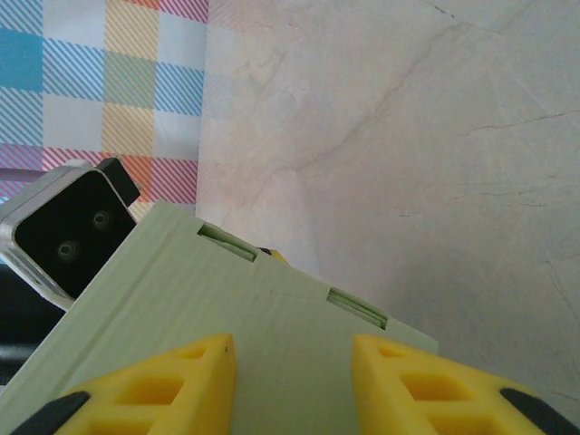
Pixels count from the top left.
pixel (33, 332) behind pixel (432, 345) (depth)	78 mm
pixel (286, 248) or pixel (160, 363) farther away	pixel (286, 248)
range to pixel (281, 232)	358 mm
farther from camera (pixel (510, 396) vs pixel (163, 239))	pixel (163, 239)
